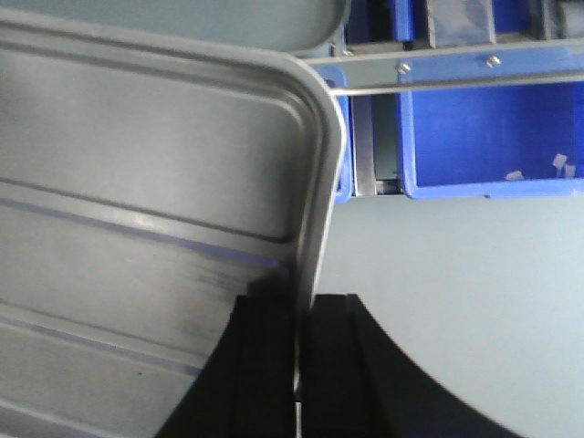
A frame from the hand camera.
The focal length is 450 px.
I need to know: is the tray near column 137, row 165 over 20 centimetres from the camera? No
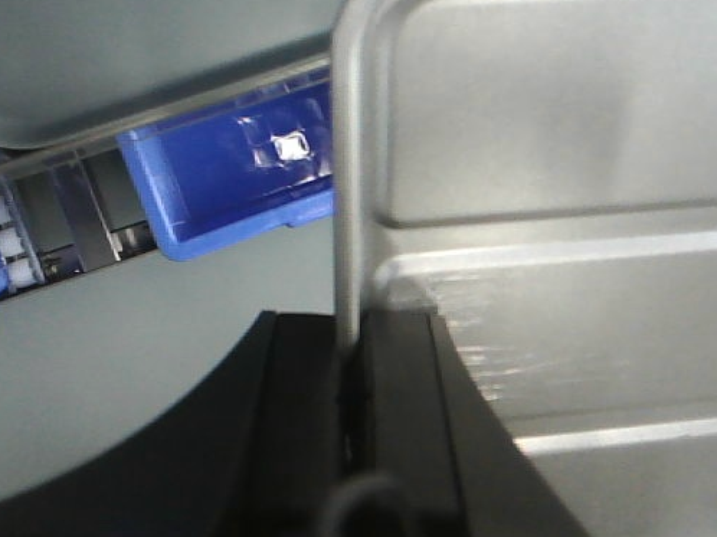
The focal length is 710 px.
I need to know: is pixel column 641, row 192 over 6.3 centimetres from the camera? Yes
